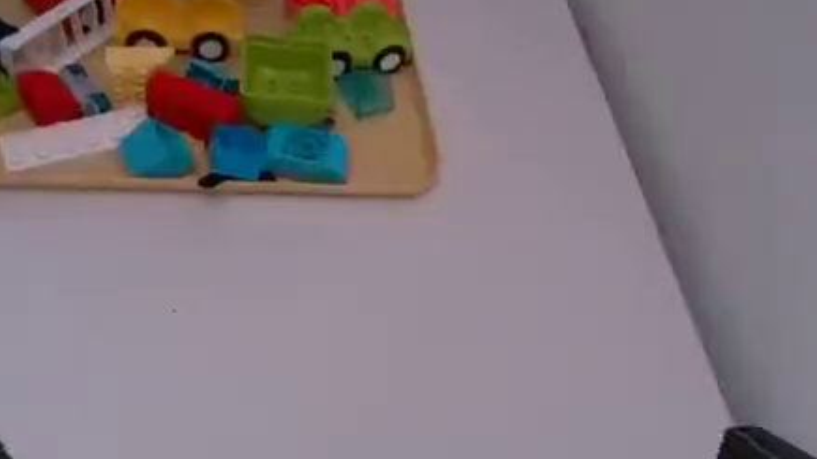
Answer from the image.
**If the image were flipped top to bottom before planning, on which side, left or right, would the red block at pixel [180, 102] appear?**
left

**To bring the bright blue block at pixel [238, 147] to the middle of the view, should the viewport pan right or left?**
left

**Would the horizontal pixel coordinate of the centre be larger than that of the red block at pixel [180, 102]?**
yes

